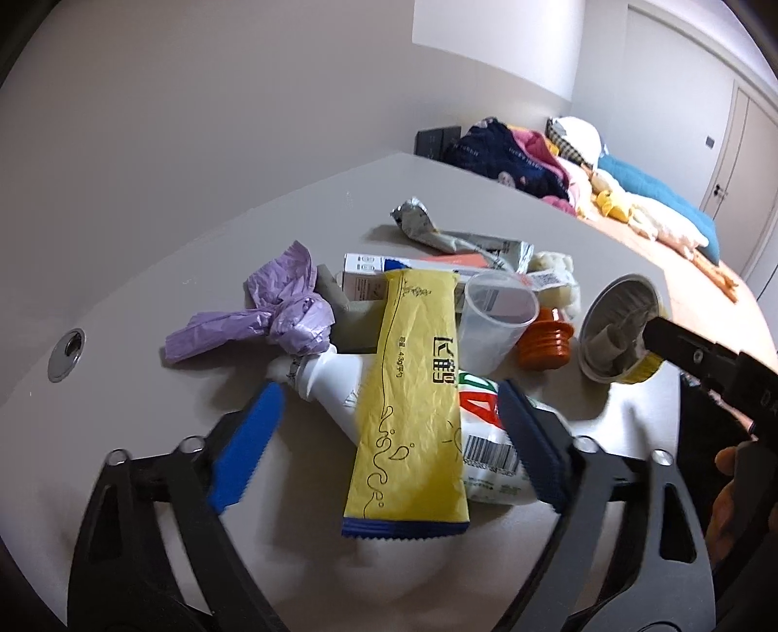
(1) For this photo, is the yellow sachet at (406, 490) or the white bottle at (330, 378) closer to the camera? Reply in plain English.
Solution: When the yellow sachet at (406, 490) and the white bottle at (330, 378) are compared by distance to the camera, the closer is the yellow sachet.
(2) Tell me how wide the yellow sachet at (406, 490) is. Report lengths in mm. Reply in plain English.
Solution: A grasp on the yellow sachet at (406, 490) requires a jaw opening of about 44 mm.
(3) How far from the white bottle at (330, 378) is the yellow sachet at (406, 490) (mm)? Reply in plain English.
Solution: In the real scene, the yellow sachet at (406, 490) and the white bottle at (330, 378) are separated by 64 mm, point to point.
